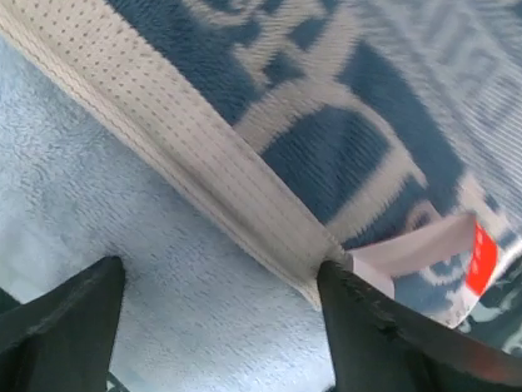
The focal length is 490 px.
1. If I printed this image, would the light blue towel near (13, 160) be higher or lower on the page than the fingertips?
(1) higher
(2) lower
(1)
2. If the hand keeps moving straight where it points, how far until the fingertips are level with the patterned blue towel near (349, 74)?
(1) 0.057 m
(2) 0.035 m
(2)
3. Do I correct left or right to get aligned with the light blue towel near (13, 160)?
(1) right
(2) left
(2)
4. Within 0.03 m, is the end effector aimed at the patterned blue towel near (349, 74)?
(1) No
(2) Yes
(1)
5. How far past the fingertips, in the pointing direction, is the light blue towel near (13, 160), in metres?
0.012 m
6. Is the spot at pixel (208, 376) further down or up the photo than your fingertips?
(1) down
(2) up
(1)
